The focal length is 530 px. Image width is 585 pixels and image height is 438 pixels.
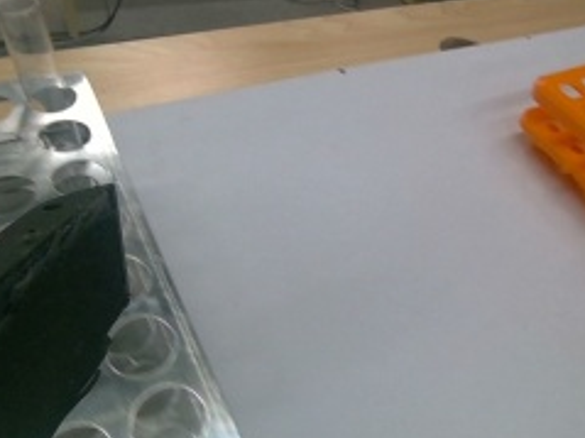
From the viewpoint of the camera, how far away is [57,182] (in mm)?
190

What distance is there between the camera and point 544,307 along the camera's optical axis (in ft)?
0.890

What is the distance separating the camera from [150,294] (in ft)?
0.548

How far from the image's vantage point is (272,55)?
42.3cm

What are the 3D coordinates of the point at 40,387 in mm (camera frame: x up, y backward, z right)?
(-21, -71, -32)

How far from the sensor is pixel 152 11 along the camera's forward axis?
64.66 inches

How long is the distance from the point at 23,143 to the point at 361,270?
16.1 centimetres

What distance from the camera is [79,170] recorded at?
194mm

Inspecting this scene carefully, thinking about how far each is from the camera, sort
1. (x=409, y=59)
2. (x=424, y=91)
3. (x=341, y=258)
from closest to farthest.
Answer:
(x=341, y=258) < (x=424, y=91) < (x=409, y=59)

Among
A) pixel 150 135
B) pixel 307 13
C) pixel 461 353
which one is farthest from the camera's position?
pixel 307 13

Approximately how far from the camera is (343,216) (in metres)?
0.294

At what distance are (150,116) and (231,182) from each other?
0.238 ft

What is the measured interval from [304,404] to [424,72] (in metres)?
0.275

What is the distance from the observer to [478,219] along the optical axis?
12.06 inches

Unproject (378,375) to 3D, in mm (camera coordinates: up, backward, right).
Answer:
(-69, -237, 38)

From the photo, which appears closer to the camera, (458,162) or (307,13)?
(458,162)

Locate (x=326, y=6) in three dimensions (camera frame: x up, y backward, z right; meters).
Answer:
(0.736, -1.798, 0.120)

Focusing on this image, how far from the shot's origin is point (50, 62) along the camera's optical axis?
0.200m

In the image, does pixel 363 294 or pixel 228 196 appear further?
pixel 228 196

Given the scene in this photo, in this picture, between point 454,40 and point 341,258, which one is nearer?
point 341,258

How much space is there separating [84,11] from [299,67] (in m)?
1.397

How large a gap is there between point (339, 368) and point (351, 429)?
27mm

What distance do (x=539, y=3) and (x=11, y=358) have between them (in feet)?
2.062
